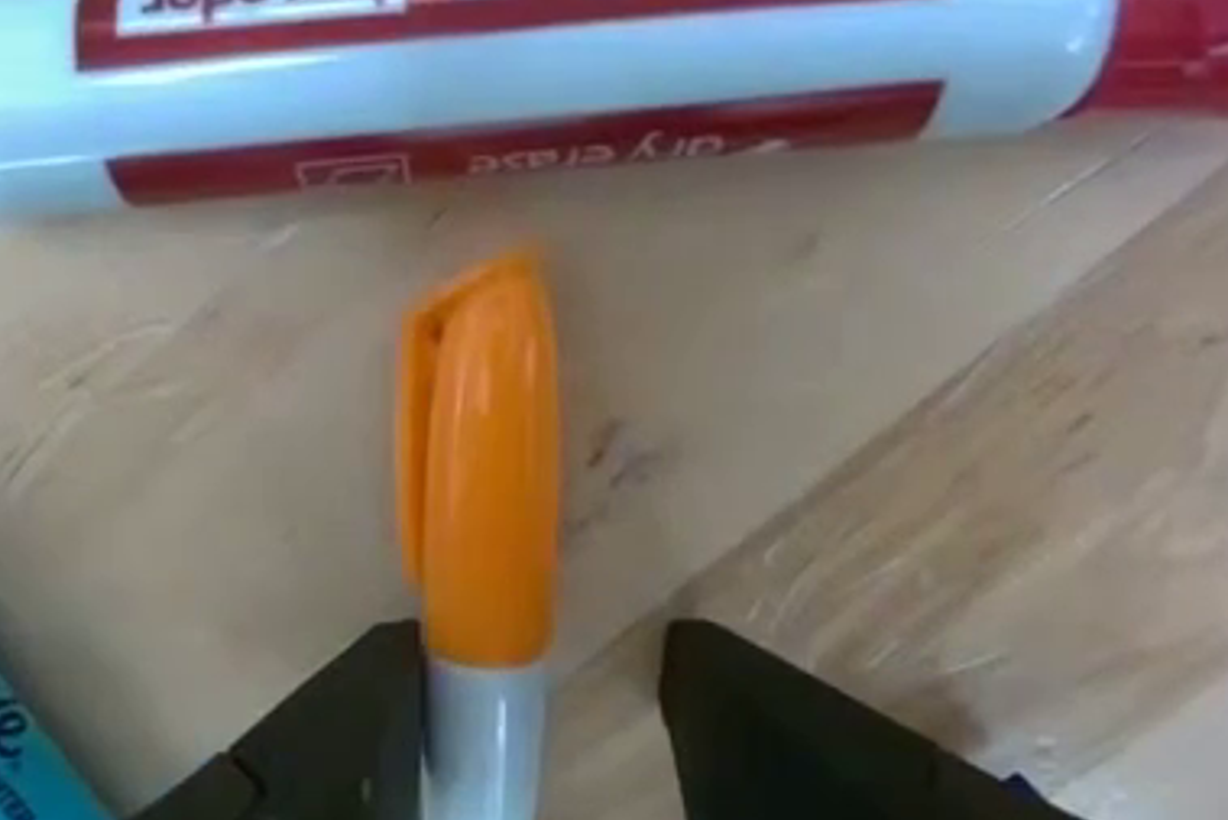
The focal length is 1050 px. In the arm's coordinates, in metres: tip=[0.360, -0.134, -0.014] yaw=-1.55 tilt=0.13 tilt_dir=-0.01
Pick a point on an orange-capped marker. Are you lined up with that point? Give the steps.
Orange-capped marker: pixel (481, 546)
Spot straight below the gripper: (557, 673)
Error right in the image ~ -0.009 m
Error up in the image ~ 0.017 m
Image right, in the arm's axes = (cos(yaw), sin(yaw)) = (cos(-1.55), sin(-1.55)) = (0.021, -1.000)
Image up, in the arm's axes = (-sin(yaw), cos(yaw)) = (1.000, 0.021)
Move = error right * image right + error up * image up = -0.009 * (0.021, -1.000) + 0.017 * (1.000, 0.021) = (0.017, 0.009) m
Target = tip + move = (0.360, -0.134) + (0.017, 0.009) = (0.377, -0.125) m
Distance to move = sqrt(0.017**2 + 0.009**2) = 0.019 m
Lined up (within 0.02 m)? 0.019 < 0.02, so yes
